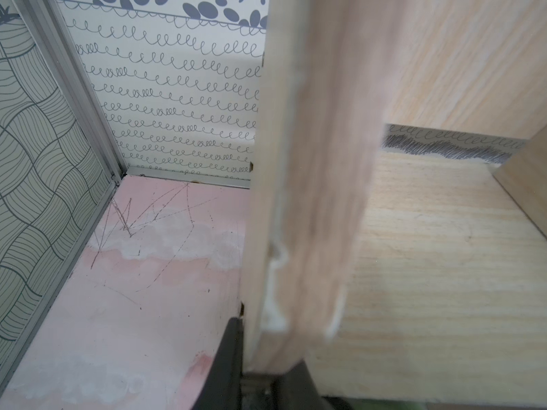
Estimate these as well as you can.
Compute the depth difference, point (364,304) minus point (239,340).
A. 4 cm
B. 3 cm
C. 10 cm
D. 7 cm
A
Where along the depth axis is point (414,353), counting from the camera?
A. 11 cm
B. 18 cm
A
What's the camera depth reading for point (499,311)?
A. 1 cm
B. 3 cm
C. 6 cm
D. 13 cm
D
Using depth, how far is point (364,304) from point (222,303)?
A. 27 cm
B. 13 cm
A
